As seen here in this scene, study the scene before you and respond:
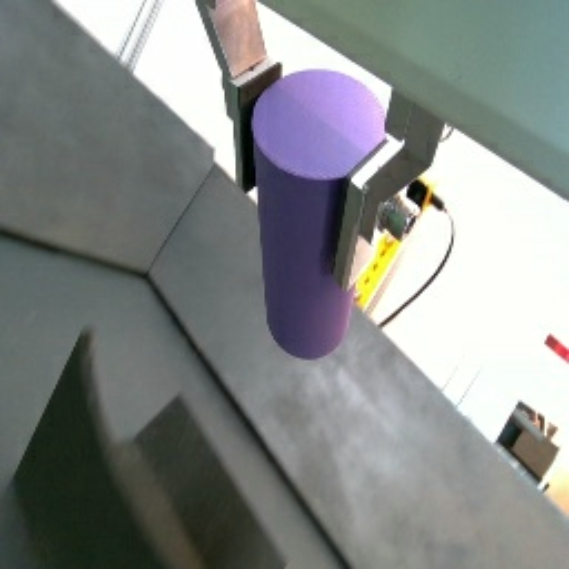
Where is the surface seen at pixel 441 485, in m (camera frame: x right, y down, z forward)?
(0.172, 0.157, 0.363)

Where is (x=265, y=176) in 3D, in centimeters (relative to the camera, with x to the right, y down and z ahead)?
(-0.4, -2.9, 12.4)

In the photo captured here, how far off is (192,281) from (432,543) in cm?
35.6

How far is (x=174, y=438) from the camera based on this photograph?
253 mm

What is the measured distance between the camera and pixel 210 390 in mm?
390

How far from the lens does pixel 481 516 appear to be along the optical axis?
1.152 ft

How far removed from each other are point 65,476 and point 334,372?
1.003ft

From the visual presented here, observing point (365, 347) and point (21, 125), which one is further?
point (365, 347)

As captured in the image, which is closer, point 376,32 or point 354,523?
point 376,32

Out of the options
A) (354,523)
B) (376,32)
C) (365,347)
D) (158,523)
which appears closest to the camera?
(376,32)

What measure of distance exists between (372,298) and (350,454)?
230 millimetres

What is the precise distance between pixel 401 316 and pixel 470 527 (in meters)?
0.250

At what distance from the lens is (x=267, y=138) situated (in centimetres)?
12.3

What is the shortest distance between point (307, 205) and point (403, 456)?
32.6 centimetres

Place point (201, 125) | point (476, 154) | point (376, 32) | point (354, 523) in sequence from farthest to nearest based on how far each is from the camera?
1. point (201, 125)
2. point (476, 154)
3. point (354, 523)
4. point (376, 32)

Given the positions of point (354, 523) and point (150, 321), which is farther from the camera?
point (150, 321)

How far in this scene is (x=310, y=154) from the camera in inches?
4.67

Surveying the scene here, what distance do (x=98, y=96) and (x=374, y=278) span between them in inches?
16.41

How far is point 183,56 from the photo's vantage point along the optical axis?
2.706 ft

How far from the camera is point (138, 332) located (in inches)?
14.65

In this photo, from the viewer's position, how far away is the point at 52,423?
17.7 centimetres

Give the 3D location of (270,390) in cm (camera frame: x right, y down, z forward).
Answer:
(-0.9, 8.9, 39.9)

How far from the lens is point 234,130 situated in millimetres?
141
